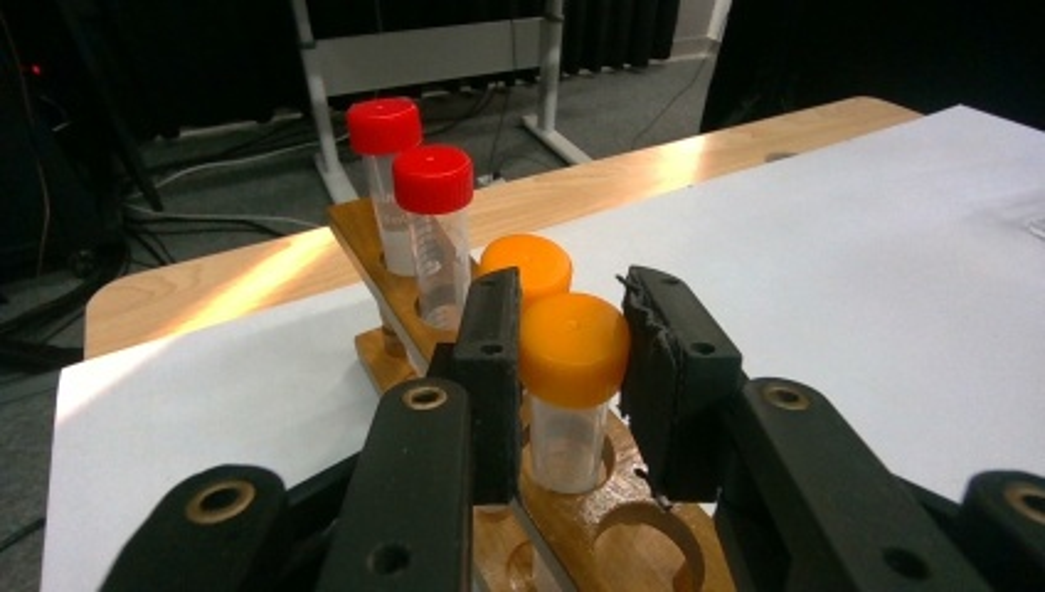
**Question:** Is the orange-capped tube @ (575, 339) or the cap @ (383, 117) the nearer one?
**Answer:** the orange-capped tube

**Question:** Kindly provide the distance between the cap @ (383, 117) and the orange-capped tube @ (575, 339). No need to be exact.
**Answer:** 0.10 meters

